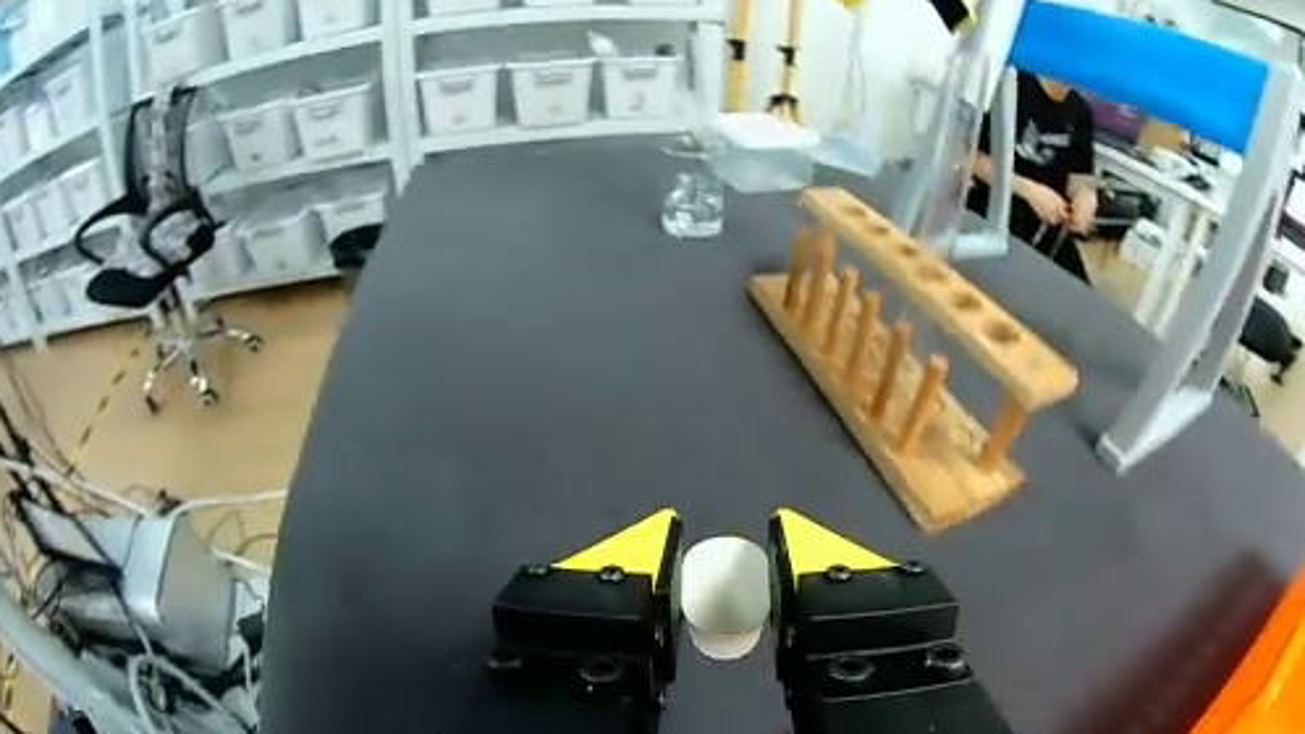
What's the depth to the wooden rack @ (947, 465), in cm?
Approximately 27.0 centimeters.

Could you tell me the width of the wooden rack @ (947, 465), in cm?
Approximately 10.3 centimeters.

